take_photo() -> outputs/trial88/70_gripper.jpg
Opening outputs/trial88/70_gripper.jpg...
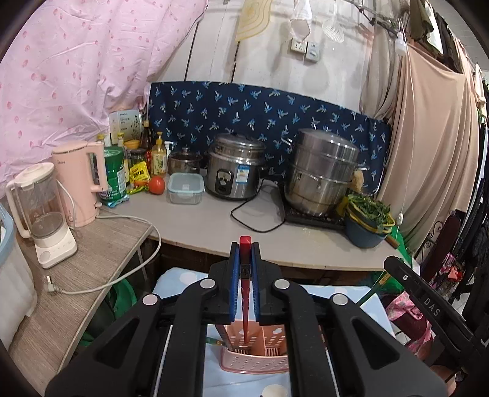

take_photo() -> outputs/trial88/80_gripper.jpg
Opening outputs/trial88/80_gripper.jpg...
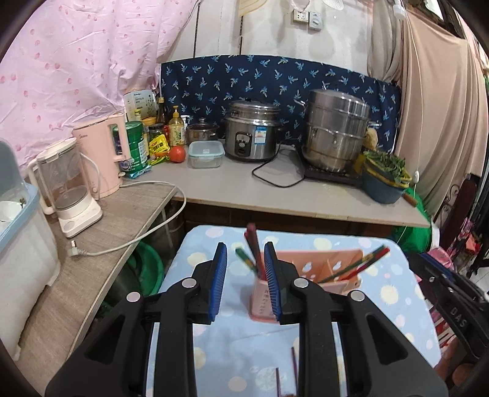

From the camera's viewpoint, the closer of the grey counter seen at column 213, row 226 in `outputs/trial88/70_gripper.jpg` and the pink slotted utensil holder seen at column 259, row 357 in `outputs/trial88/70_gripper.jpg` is the pink slotted utensil holder.
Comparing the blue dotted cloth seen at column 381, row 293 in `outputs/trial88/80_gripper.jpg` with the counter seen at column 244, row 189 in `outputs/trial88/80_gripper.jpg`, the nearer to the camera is the blue dotted cloth.
